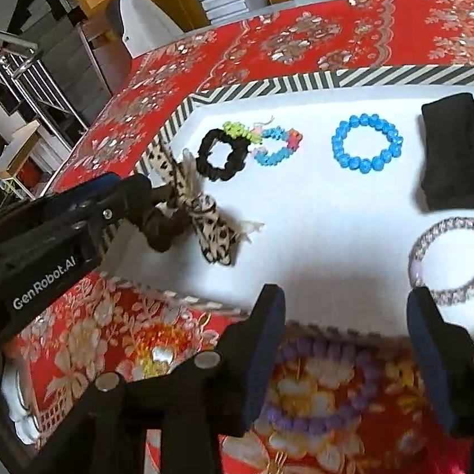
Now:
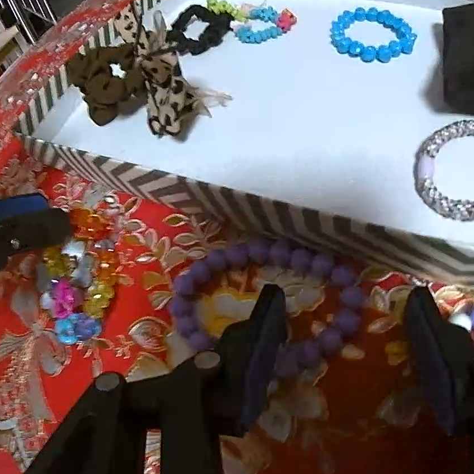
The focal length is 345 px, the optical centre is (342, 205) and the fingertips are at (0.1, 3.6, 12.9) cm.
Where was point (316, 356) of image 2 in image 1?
[353, 413]
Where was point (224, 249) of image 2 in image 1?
[281, 347]
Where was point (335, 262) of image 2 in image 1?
[357, 350]
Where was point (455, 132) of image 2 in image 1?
[437, 233]
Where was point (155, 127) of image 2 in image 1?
[209, 258]
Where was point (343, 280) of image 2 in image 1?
[364, 362]
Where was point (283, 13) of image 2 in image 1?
[290, 132]
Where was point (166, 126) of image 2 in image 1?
[219, 259]
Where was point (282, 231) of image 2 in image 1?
[318, 334]
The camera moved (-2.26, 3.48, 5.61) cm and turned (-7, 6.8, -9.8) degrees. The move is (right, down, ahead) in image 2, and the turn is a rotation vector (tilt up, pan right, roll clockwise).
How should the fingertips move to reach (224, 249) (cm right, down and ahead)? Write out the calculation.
In image 1: (281, 347)
Lens distortion: too large to triangulate
Depth by eye ~ 13.8 cm
Right of the camera ~ -4.9 cm
Down from the camera ~ 1.8 cm
Offset = (right, down, depth) - fingertips = (-4.9, 1.8, 13.8) - (0.1, 3.6, 12.9) = (-5.0, -1.8, 0.9) cm
Is that point where the fingertips would close? no
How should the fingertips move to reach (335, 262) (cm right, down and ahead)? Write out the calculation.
In image 1: (357, 350)
Lens distortion: small
With the camera's turn undone = (357, 350) rotated by (7, -6.8, 9.8) degrees = (296, 300)
Disparity in x = 296 - 335 = -39 px
Pixels from centre = 296 - 342 = -46 px
Depth = (focal length * move right - pixels from centre * move ahead) / disparity = (345 * (-2.26) - (-46) * 5.61) / (-39) = (-779.7 - (-258.06)) / (-39) = -521.64 / (-39) = 13.4 cm
Right of the camera = (x - centre x) * depth / focal length = (335 - 342) * 13.4 / 345 = -0.3 cm
Down from the camera = (y - centre y) * depth / focal length = (262 - 205) * 13.4 / 345 = 2.2 cm
Offset = (right, down, depth) - fingertips = (-0.3, 2.2, 13.4) - (0.1, 3.6, 12.9) = (-0.4, -1.4, 0.5) cm
Is that point where the fingertips would close? maybe
